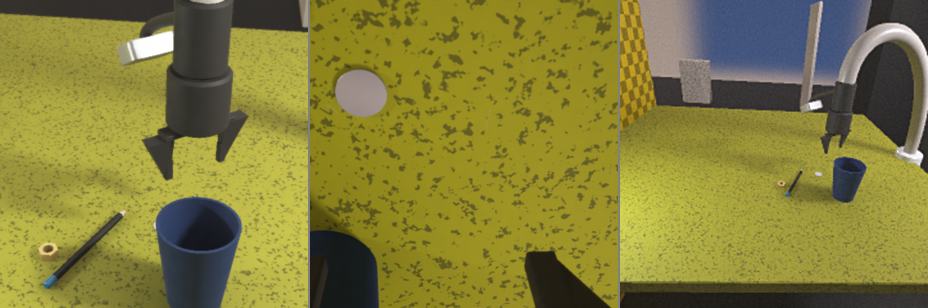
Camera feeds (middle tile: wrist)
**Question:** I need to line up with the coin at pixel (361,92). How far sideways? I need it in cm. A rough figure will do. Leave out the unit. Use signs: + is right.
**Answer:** -3

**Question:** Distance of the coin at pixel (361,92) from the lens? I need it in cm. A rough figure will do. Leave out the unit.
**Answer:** 19

